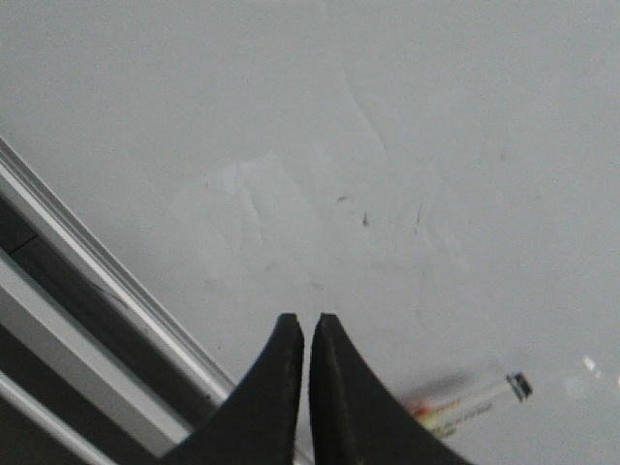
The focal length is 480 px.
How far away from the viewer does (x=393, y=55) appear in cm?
21.6

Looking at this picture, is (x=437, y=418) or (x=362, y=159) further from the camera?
(x=437, y=418)

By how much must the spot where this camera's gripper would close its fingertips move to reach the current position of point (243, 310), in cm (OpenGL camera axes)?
(-3.7, -2.1, -14.9)

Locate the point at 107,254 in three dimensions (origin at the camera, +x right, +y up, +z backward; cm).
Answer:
(-10.6, -2.1, -25.0)

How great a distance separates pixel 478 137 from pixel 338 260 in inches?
3.68

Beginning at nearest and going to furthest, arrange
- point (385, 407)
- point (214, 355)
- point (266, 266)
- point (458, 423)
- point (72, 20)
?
point (385, 407), point (72, 20), point (266, 266), point (214, 355), point (458, 423)

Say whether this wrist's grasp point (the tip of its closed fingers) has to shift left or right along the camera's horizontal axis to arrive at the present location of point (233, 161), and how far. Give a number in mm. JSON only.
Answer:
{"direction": "left", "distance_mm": 37}

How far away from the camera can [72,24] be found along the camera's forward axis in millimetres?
207

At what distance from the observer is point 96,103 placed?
219mm

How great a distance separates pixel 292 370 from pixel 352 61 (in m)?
0.16

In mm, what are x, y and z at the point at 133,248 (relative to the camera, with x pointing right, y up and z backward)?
(-92, -18, -248)

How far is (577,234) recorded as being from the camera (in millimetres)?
256

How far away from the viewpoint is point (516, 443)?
31.5cm

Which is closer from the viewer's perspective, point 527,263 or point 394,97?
point 394,97

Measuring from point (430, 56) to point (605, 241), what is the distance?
5.53 inches

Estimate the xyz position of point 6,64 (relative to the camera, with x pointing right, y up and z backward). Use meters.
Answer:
(-0.134, 0.066, -0.212)

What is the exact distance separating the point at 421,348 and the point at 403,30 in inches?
6.90

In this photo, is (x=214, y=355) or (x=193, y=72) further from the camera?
(x=214, y=355)

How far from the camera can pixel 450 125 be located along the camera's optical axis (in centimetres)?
23.0

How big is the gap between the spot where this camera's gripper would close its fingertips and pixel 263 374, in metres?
0.03

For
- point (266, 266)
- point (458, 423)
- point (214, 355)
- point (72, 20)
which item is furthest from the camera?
point (458, 423)

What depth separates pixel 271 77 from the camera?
21.8 centimetres

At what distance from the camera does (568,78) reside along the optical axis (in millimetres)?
224

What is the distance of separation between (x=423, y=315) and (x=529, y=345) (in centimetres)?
6.8

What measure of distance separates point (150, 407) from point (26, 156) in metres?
0.16

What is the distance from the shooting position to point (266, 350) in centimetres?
9.3

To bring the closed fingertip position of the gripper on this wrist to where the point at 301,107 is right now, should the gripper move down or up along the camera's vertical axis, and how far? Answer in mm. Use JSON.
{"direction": "up", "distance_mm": 83}
